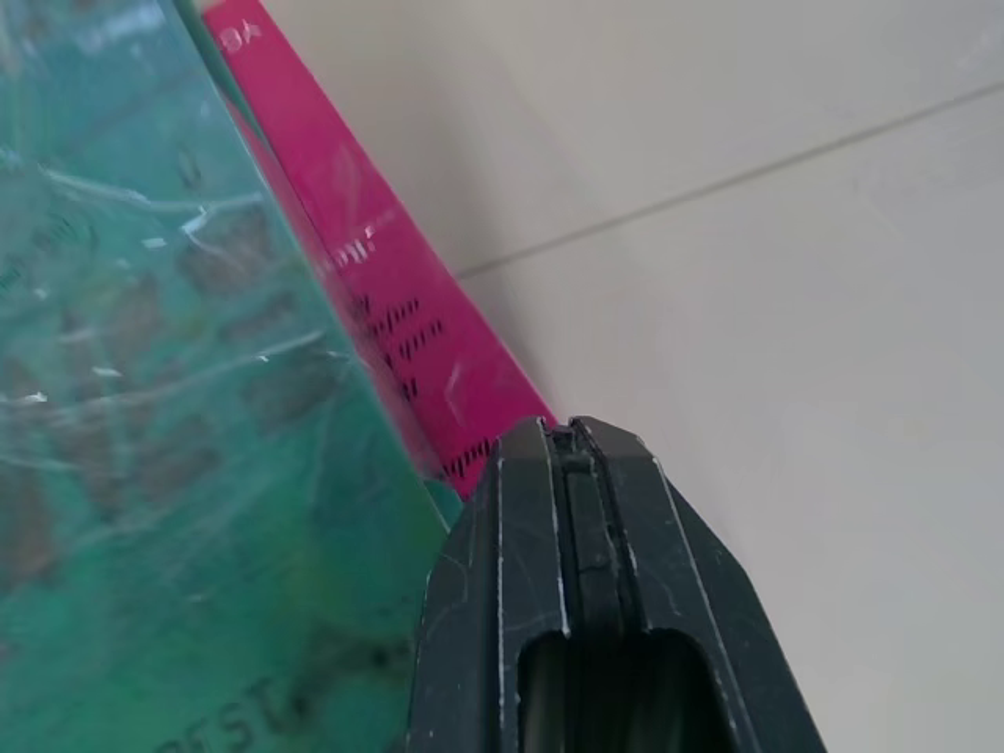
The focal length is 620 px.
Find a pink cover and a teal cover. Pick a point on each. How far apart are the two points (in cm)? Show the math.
Pink cover: at (465, 388), depth: about 11.7 cm
Teal cover: at (225, 529), depth: about 10.3 cm
Gap in the image plane: about 4.6 cm
Depth gap = 11.7 - 10.3 = 1.4 cm
Distance = sqrt(gap in the image plane^2 + depth gap^2) = sqrt(4.6^2 + 1.4^2) = 4.8 cm
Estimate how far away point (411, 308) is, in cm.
12.4
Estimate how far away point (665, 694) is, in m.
0.059
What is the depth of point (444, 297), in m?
0.125
